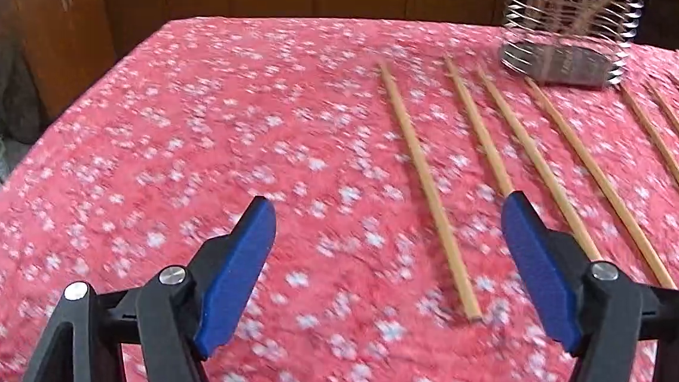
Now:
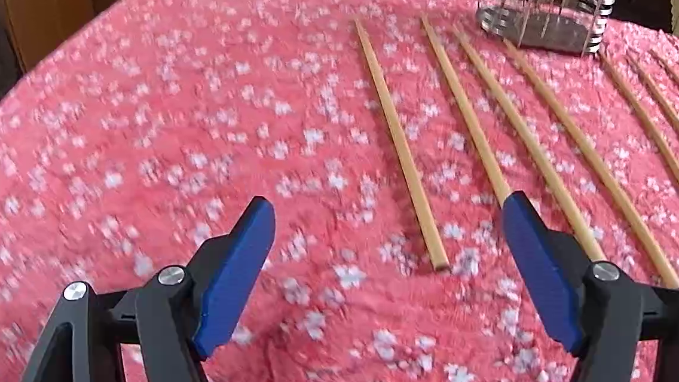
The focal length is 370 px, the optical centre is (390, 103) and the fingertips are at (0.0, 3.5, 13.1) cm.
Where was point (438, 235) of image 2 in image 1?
[471, 288]
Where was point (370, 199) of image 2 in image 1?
[407, 257]
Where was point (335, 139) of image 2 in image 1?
[370, 196]
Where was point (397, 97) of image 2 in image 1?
[427, 148]
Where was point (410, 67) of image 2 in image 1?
[438, 114]
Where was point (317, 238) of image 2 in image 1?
[359, 296]
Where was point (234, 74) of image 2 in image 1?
[265, 127]
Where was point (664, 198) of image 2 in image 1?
out of view
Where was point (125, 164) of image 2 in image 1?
[165, 224]
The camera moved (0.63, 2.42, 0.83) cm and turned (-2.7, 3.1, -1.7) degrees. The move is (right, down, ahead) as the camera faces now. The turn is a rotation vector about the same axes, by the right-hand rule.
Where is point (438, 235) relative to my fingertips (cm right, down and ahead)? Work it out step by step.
Match in image 1: (471, 288)
Lens distortion: too large to triangulate
Depth ≈ 15.8 cm
Right of the camera ≈ 2.2 cm
Down from the camera ≈ 5.9 cm
From the fingertips = (right, down, depth) - fingertips = (2.2, 5.9, 15.8) - (0.0, 3.5, 13.1) = (2.2, 2.4, 2.7) cm
Between the fingers? no
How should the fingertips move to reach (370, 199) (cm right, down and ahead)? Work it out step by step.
Match in image 1: (407, 257)
Lens distortion: too large to triangulate
Depth ≈ 17.7 cm
Right of the camera = (x - centre x) × depth / focal length = (370 - 390) × 17.7 / 370 = -1.0 cm
Down from the camera = (y - centre y) × depth / focal length = (199 - 103) × 17.7 / 370 = 4.6 cm
From the fingertips = (right, down, depth) - fingertips = (-1.0, 4.6, 17.7) - (0.0, 3.5, 13.1) = (-1.0, 1.1, 4.6) cm
Between the fingers? no
